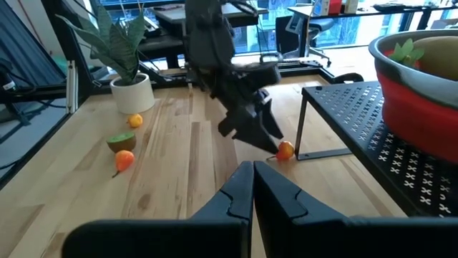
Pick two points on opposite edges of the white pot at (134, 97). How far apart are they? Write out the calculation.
True size ≈ 9.2 cm
Edge pixels: (114, 98), (151, 89)
Size in the image = sqrt((151 - 114)^2 + (98 - 89)^2) = 38 px
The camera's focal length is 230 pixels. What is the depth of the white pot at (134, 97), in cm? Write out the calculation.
Depth = focal length * true size / size in the image = 230 * 9.2 / 38 = 55.7 cm
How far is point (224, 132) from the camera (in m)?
0.335
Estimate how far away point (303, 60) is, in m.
0.813
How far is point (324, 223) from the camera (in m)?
0.041
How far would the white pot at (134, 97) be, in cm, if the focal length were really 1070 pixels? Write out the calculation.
Depth = focal length * true size / size in the image = 1070 * 9.2 / 38 = 259.1 cm
